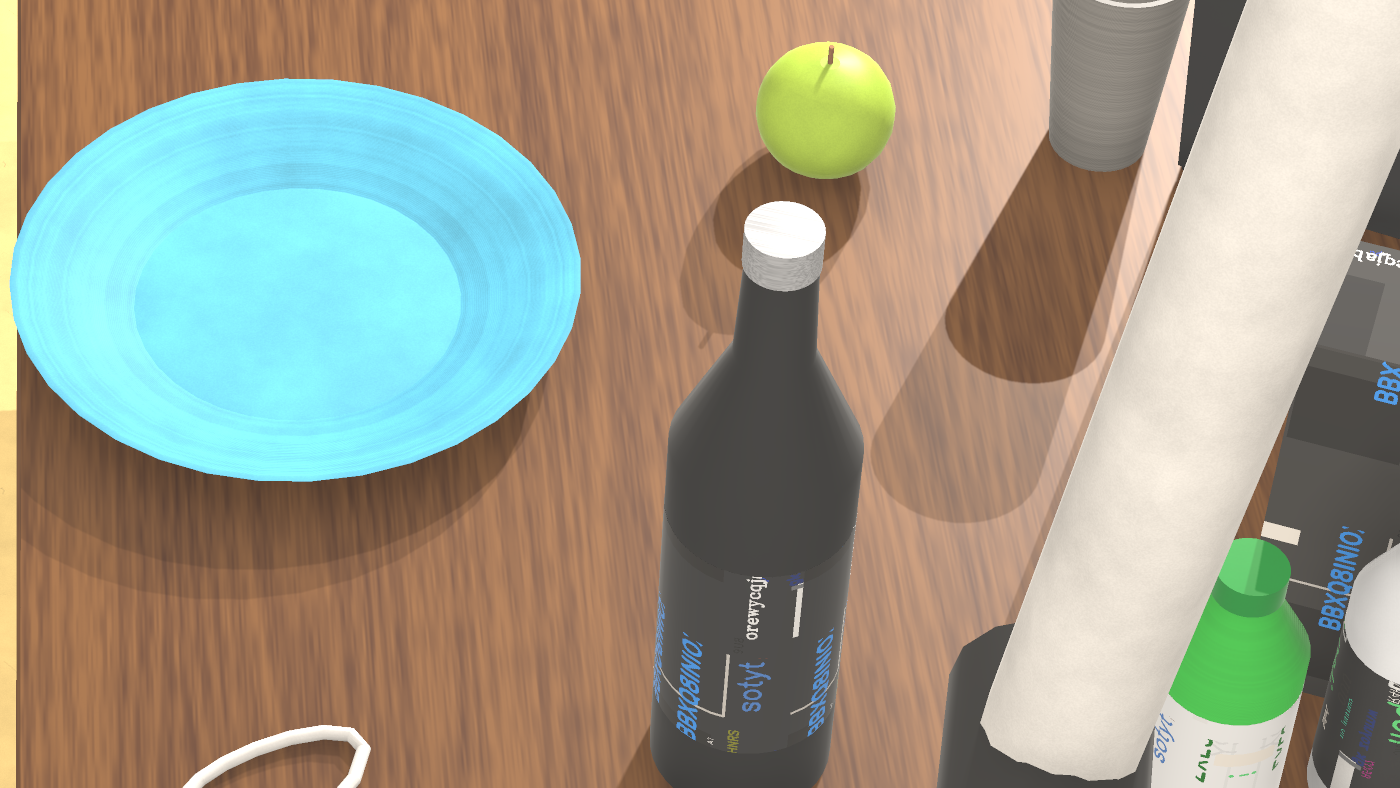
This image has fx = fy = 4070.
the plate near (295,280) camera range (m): 1.88
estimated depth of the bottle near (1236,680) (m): 1.60
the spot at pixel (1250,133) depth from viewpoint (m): 1.24
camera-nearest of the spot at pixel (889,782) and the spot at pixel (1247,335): spot at pixel (1247,335)
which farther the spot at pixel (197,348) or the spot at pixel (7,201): spot at pixel (7,201)
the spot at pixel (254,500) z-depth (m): 1.79
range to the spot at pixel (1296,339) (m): 1.30
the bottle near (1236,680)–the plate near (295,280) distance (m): 0.51
